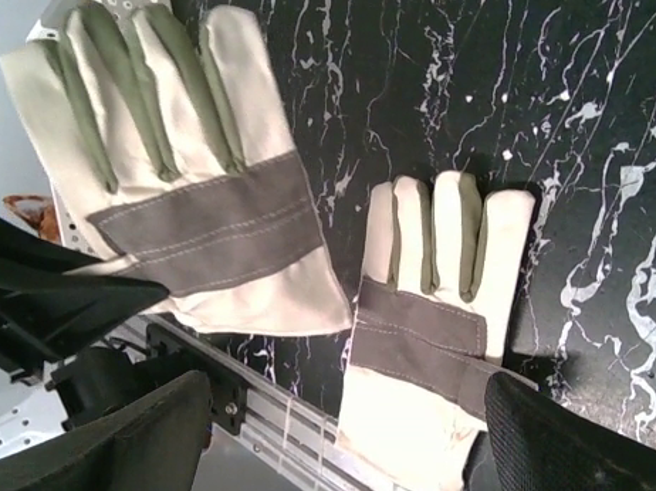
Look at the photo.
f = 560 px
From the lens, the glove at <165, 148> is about 30.3 cm away.
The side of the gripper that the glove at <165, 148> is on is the left.
